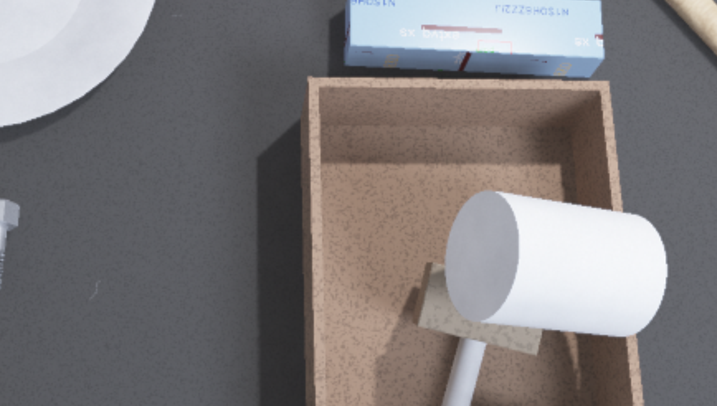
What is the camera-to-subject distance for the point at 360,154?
84.9 centimetres

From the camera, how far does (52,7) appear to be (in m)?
0.85

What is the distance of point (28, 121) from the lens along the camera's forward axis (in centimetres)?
83.3

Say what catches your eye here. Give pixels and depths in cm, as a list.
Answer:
- box [473,32]: 84.9 cm
- mug [554,266]: 67.4 cm

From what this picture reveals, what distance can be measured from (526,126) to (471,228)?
7.20 inches

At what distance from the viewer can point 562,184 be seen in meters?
0.86

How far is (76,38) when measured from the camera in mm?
844

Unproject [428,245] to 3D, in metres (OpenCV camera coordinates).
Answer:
(0.048, 0.029, 0.836)

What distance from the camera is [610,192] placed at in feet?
2.58

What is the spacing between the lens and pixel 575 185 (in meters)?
0.86

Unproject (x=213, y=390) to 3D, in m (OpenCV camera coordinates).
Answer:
(-0.093, 0.120, 0.795)

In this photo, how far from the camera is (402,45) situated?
2.755 feet

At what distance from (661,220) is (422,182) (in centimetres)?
17.4
